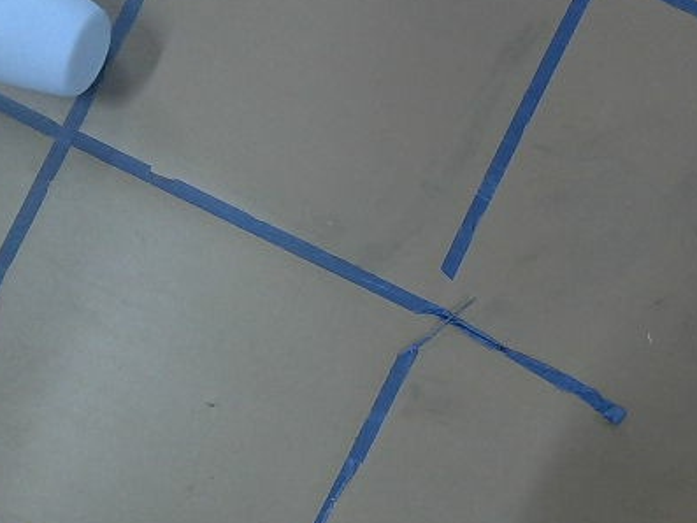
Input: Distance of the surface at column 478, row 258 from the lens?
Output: about 48.8 centimeters
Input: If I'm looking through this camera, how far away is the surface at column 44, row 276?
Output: about 50.7 centimeters
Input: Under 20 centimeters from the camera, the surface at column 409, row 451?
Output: no
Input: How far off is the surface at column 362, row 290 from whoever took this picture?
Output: about 49.2 centimeters
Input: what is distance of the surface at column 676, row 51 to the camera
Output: about 48.4 centimeters
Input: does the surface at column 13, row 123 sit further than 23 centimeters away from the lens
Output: yes
